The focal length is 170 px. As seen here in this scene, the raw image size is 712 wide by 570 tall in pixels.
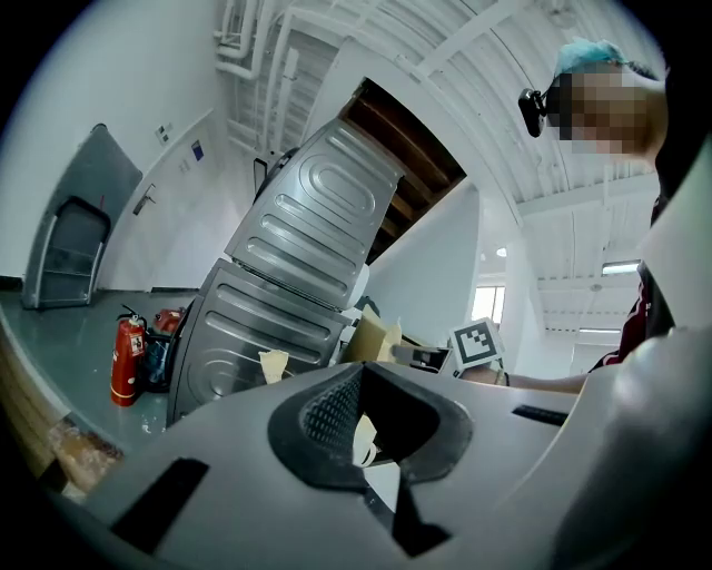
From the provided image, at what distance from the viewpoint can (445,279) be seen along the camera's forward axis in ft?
4.19

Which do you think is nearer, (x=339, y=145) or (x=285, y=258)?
(x=285, y=258)

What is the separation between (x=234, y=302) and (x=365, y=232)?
1.836 ft

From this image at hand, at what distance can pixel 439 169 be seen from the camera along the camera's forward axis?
135.1cm

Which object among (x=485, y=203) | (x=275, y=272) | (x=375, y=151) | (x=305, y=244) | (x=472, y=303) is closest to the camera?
(x=275, y=272)

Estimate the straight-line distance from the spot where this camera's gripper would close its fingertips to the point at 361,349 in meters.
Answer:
0.72

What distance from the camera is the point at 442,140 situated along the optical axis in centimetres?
104.3

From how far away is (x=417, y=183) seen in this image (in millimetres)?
1502

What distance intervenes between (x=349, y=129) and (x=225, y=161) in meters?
2.18

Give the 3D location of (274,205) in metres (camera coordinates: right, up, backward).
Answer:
(-0.292, 0.270, -0.520)

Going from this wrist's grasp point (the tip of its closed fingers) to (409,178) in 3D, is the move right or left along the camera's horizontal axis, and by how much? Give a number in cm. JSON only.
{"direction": "right", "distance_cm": 49.8}

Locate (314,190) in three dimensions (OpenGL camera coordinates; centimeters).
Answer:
(-16.9, 35.4, -58.9)

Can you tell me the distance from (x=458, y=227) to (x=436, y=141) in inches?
33.02

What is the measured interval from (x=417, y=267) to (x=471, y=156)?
3.691 feet

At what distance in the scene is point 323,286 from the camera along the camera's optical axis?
60.3cm

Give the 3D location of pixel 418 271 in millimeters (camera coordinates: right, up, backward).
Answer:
(595, 116, -1589)

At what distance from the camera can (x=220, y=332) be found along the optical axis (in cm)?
43.0

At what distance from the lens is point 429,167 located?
1347 millimetres

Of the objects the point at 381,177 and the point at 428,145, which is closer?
the point at 381,177

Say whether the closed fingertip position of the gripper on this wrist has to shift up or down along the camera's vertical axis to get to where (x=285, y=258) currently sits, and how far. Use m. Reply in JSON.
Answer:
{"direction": "up", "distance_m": 0.135}

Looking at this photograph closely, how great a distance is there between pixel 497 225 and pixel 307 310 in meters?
2.16

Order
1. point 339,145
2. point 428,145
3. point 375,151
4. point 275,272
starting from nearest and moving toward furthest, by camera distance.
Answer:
point 275,272, point 339,145, point 375,151, point 428,145

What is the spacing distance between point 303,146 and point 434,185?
57.71 inches

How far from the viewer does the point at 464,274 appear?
3.775ft

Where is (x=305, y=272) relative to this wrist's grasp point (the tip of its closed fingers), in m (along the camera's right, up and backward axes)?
(-0.193, 0.091, -0.464)

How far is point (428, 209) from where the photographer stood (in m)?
1.64

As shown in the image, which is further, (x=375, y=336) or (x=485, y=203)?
(x=485, y=203)
